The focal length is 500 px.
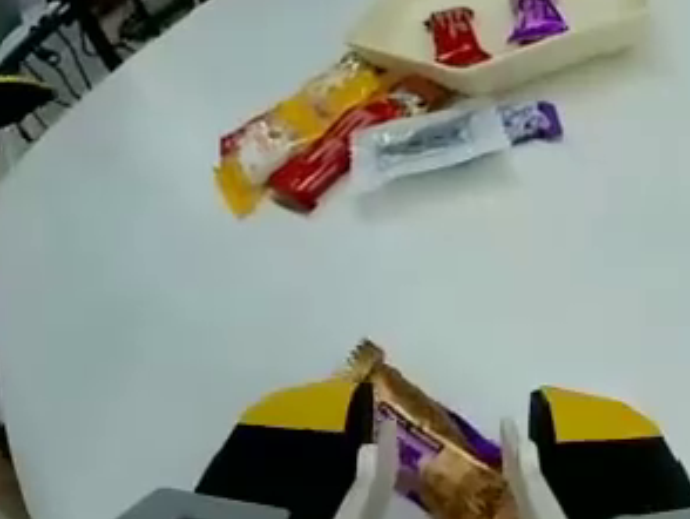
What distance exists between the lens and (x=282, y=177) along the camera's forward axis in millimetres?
270

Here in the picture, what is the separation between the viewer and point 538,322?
17.1 centimetres

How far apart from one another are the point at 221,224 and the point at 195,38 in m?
0.394

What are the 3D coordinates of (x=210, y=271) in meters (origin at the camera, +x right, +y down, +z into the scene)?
(-0.075, 0.008, 0.268)

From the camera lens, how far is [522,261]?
190 mm

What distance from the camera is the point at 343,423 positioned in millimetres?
90

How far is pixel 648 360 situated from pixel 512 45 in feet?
0.711

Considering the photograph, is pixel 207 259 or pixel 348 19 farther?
pixel 348 19

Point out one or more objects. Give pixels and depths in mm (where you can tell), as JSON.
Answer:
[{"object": "tray", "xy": [604, 10]}, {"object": "snack packet", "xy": [440, 456], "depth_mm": 148}]

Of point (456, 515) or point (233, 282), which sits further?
point (233, 282)

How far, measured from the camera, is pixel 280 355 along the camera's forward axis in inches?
8.41

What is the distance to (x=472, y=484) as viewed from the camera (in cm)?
13.9

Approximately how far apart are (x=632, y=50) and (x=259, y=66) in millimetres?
312

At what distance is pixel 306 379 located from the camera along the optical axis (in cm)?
20.1

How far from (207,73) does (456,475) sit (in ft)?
1.443

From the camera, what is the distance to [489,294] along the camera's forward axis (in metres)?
0.188

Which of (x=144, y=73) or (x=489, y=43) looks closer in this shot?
(x=489, y=43)

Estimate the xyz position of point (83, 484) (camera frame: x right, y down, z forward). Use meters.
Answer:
(-0.138, 0.120, 0.211)
